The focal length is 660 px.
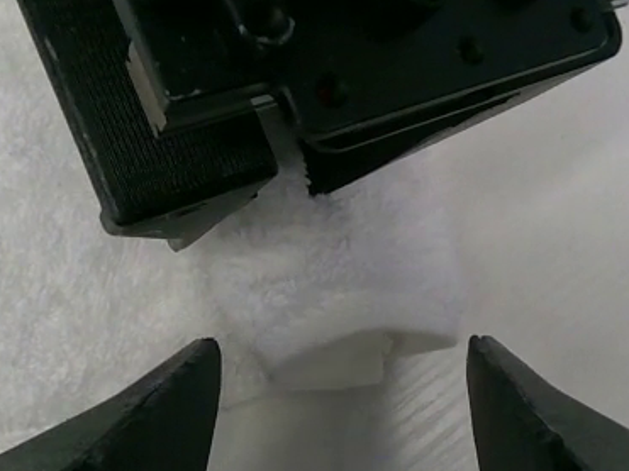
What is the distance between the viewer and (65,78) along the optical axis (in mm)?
80

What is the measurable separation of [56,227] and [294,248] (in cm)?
6.4

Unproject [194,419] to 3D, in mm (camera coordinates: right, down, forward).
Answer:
(-23, 36, 131)

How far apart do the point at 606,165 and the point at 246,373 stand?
0.131m

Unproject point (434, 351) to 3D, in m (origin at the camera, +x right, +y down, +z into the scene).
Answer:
(0.036, 0.034, 0.192)

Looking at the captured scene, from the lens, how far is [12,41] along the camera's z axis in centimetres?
19.0

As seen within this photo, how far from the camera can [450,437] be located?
7.41 inches

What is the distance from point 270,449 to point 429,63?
0.135 metres

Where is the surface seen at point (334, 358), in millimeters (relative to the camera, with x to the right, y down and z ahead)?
(6, 35, 188)

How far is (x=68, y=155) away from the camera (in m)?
0.188

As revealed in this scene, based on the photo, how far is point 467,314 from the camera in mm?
194

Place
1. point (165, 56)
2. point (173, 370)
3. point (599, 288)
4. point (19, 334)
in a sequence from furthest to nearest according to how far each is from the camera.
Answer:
point (599, 288), point (19, 334), point (173, 370), point (165, 56)

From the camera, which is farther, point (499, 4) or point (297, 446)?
point (297, 446)

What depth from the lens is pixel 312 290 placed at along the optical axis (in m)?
0.190

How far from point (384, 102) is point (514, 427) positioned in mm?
60

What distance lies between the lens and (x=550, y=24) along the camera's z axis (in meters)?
0.086

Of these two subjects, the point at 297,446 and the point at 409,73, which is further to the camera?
the point at 297,446

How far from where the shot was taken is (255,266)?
189 millimetres

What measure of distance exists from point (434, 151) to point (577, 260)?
0.057m

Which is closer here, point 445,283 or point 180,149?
point 180,149

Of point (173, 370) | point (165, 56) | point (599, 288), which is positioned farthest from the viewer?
point (599, 288)

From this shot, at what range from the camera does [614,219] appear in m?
0.204

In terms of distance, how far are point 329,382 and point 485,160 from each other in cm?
8.3
